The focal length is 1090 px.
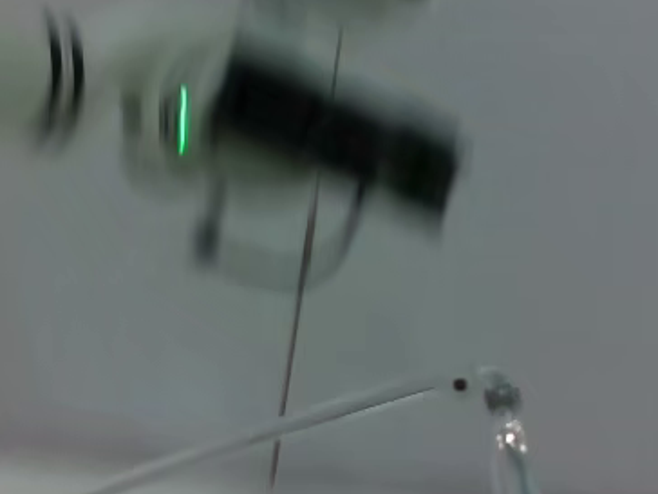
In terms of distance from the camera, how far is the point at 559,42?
2.519 feet

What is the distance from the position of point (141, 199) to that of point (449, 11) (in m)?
0.25

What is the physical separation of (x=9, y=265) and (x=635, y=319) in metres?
0.46

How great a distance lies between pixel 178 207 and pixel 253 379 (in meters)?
0.14

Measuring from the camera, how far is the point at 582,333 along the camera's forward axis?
0.82 metres

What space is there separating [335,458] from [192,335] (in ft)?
0.48

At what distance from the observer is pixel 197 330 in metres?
0.80

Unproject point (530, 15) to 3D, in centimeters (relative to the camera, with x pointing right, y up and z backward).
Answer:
(13.7, 15.8, -76.1)

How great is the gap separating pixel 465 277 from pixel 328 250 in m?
0.10

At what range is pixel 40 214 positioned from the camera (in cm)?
76.9

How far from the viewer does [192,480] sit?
0.81 meters

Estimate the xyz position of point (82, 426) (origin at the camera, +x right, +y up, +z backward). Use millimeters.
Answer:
(-183, -133, -802)

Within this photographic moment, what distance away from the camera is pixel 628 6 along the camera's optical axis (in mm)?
766

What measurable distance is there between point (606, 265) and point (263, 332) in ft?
0.83

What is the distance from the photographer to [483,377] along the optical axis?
0.82 m

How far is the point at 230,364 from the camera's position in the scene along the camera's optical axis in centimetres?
80.7

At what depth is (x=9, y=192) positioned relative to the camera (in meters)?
0.76

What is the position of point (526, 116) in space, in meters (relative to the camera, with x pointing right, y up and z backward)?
(0.138, 0.091, -0.779)
